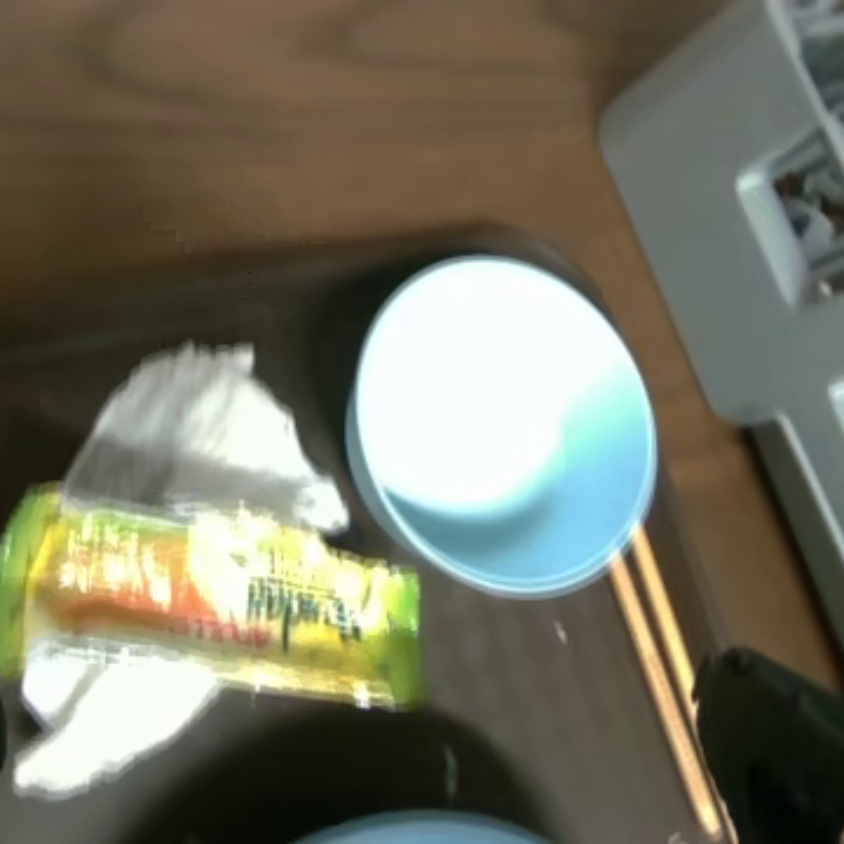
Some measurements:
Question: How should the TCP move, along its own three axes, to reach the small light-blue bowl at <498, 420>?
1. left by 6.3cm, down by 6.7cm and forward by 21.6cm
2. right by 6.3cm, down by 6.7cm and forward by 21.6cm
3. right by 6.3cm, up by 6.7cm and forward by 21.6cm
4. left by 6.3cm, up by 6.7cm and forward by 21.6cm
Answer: 2.

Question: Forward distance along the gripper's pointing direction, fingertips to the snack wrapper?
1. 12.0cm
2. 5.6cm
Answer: 1.

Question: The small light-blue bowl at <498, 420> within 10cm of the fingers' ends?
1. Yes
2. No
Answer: 2.

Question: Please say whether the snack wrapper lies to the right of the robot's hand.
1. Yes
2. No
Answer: 2.

